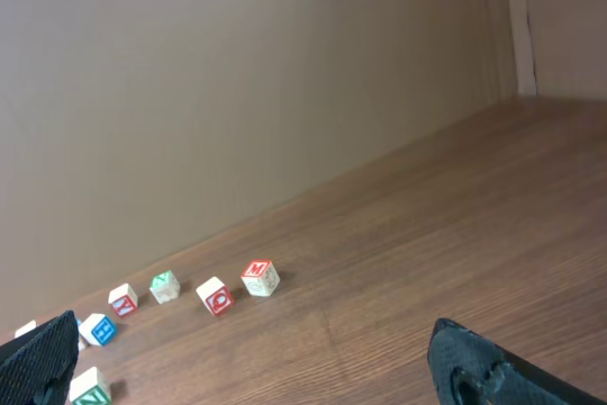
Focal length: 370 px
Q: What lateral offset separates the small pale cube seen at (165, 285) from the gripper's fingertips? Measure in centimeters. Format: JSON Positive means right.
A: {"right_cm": -12.3}
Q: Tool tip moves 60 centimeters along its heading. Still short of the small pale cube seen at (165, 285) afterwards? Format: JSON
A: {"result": false}
